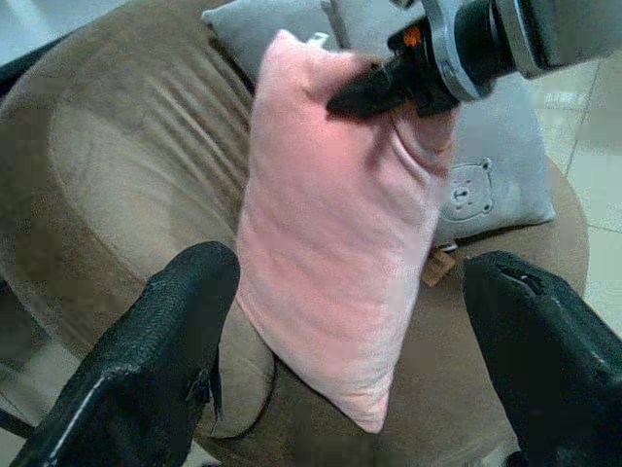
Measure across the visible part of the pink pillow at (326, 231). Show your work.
Physical size ≈ 21.5 cm
Edges: (242, 210), (425, 256)
Apparent size = √((425 − 242)² + (256 − 210)²) = 189 px
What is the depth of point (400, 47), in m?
0.25
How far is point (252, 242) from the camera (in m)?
0.47
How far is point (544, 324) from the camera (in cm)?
7.0
